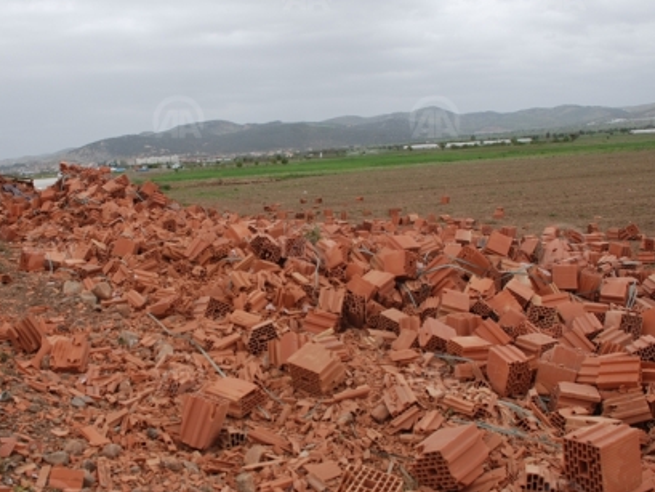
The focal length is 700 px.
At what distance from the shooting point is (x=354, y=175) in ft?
144

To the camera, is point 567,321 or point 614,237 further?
point 614,237

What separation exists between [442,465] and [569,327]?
3.56 m

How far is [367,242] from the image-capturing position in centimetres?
1029

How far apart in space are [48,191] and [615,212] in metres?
14.8

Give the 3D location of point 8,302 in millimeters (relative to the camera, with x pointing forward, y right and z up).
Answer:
(7477, -3524, -618)

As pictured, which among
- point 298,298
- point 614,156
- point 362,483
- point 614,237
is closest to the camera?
point 362,483

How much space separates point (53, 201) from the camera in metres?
12.8

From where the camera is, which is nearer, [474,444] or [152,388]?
[474,444]

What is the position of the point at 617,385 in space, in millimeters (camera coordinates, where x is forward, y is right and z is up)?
(6013, 2410, -1167)

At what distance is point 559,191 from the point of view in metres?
26.2

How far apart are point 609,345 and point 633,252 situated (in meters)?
7.21

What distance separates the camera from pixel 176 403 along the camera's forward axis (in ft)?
17.9

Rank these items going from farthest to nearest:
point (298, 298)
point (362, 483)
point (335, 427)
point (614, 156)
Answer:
point (614, 156) > point (298, 298) > point (335, 427) > point (362, 483)

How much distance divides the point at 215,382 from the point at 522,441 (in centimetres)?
244

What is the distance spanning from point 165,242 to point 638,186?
70.0 feet

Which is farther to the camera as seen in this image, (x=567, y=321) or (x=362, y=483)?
(x=567, y=321)

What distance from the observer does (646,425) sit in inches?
228

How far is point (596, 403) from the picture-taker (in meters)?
5.86

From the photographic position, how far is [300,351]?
234 inches

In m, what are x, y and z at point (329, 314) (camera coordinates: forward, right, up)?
(7.24, 0.01, -0.71)

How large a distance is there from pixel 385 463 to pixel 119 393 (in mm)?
2219

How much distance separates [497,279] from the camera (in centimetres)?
909
